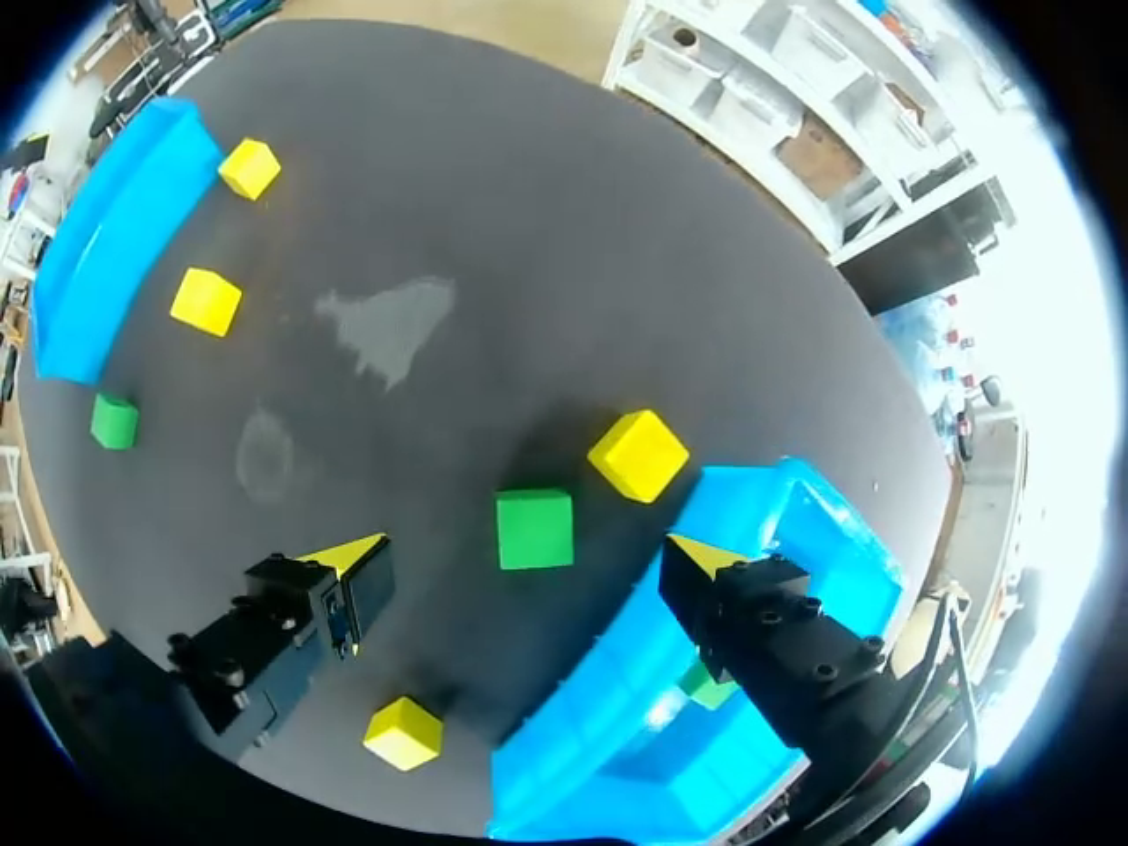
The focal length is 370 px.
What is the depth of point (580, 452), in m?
0.17
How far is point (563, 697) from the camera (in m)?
0.15
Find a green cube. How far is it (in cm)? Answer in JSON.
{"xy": [533, 531], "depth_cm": 13.9}
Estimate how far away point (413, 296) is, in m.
0.17
